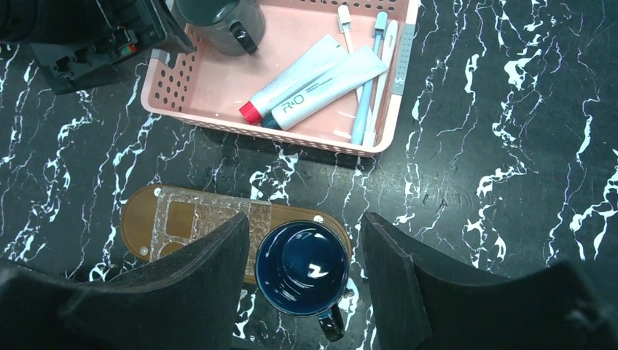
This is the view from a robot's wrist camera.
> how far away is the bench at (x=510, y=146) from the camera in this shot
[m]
0.384 metres
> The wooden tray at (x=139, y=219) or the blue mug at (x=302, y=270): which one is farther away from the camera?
The wooden tray
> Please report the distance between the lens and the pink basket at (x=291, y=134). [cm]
33.9 centimetres
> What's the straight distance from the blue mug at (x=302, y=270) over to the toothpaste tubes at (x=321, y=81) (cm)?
23.3 centimetres
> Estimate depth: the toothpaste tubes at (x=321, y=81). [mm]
401 millimetres
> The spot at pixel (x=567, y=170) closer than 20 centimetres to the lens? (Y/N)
N
